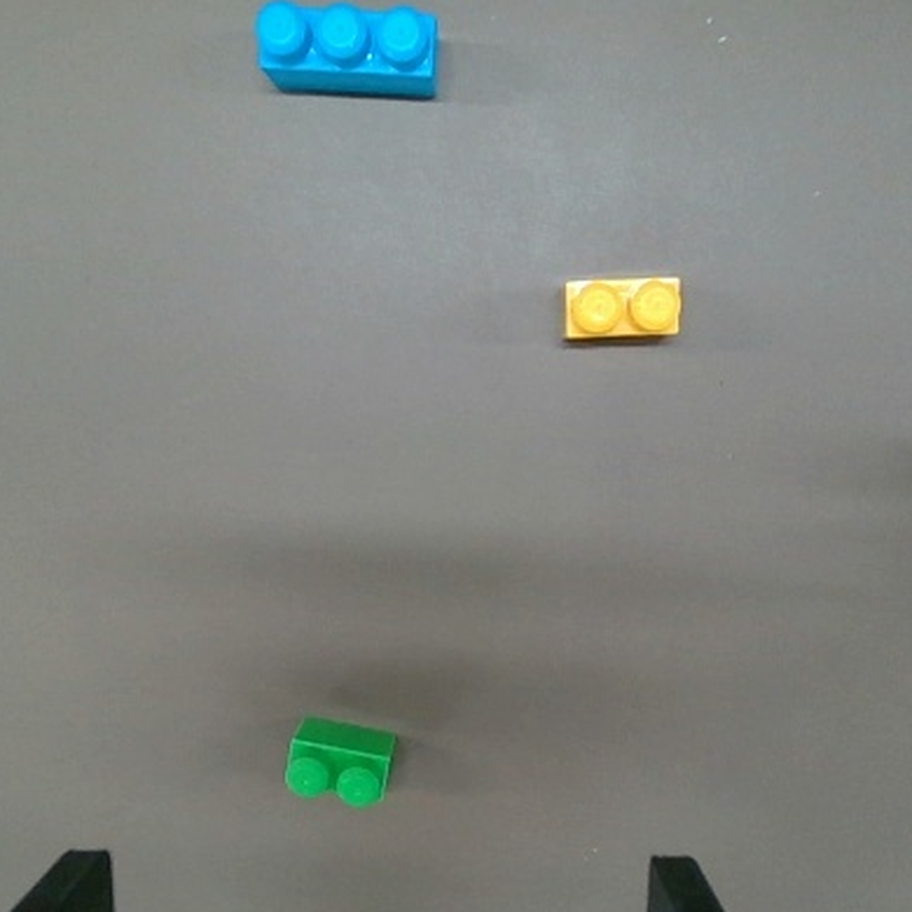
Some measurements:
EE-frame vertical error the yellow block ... up 6 inches
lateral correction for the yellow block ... right 4 inches
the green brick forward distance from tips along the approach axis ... 15 inches
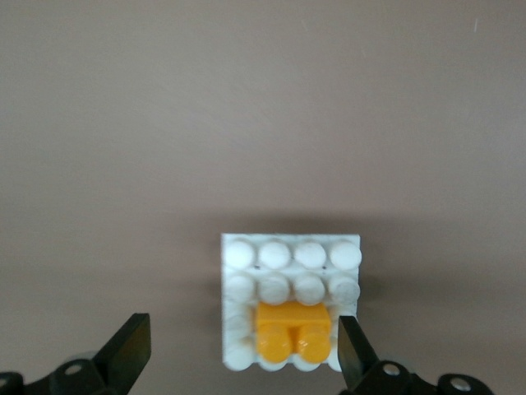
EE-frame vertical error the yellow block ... down 2 inches
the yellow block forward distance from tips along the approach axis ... 4 inches
